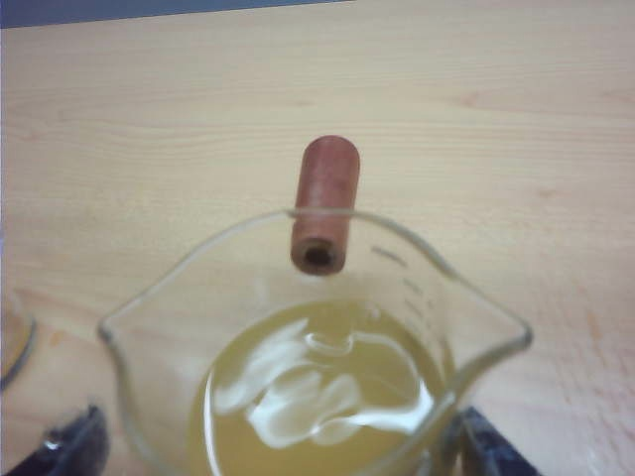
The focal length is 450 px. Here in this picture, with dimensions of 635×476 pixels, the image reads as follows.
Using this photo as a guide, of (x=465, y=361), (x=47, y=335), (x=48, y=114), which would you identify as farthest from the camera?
(x=48, y=114)

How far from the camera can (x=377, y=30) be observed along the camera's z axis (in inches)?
13.27

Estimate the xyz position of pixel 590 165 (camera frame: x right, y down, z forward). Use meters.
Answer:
(0.110, -0.029, 0.186)

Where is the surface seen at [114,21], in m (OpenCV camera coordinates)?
(-0.211, -0.218, 0.459)

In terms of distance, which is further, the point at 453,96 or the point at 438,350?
the point at 453,96

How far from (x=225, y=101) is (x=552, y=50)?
20.0 centimetres

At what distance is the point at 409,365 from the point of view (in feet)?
0.422

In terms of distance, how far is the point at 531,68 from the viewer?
25.8 cm

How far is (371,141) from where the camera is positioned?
223 millimetres

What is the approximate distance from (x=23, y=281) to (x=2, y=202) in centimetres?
7.1

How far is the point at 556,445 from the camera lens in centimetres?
10.9

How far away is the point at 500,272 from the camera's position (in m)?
0.151

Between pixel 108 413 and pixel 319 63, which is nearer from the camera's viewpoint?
pixel 108 413

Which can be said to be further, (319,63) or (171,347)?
(319,63)

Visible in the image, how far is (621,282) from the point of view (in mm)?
141

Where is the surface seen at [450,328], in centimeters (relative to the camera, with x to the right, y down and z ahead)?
(3.9, 2.8, 13.7)

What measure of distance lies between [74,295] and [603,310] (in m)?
0.179

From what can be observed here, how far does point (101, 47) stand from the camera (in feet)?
1.309

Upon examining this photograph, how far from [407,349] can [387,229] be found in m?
0.051

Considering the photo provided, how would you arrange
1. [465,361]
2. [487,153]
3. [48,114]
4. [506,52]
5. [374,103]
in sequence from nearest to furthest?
[465,361] < [487,153] < [374,103] < [506,52] < [48,114]

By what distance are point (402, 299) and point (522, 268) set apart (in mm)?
42

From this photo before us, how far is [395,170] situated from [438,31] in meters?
0.171

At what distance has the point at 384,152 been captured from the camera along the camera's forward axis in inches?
8.44
